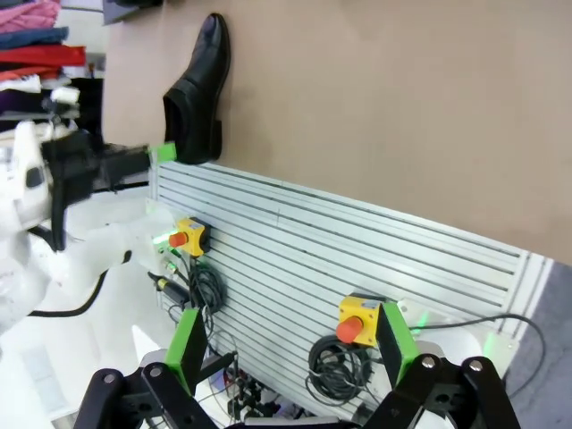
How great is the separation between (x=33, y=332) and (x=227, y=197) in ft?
4.908

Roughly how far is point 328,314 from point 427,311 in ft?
0.713

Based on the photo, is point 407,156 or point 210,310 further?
point 210,310

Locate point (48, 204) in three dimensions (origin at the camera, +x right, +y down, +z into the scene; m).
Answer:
(-0.270, -0.019, 0.300)

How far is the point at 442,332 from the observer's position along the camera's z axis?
1.591ft

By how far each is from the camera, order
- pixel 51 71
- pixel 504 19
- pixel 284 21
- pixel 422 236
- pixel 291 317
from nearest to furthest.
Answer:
pixel 504 19
pixel 284 21
pixel 422 236
pixel 291 317
pixel 51 71

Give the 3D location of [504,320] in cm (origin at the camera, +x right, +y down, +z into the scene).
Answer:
(36.9, 16.8, 44.0)

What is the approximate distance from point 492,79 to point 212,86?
1.358 feet

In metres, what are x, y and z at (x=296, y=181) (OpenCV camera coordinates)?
(0.016, -0.058, 0.480)

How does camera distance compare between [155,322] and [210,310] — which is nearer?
[210,310]

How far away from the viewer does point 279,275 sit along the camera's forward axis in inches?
28.78

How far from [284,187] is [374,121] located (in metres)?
0.310

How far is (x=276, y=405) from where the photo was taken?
0.817m

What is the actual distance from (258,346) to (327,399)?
238 millimetres

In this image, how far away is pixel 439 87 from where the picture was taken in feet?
1.072

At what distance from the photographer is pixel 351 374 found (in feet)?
2.057

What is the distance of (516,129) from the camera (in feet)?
0.931

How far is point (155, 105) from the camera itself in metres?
0.660

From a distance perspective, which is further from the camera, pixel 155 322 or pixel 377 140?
pixel 155 322

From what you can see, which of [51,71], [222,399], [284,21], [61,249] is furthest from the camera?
[51,71]

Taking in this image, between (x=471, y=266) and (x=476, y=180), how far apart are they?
20.6 cm

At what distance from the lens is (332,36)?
39.0 cm

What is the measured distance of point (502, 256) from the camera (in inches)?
17.08
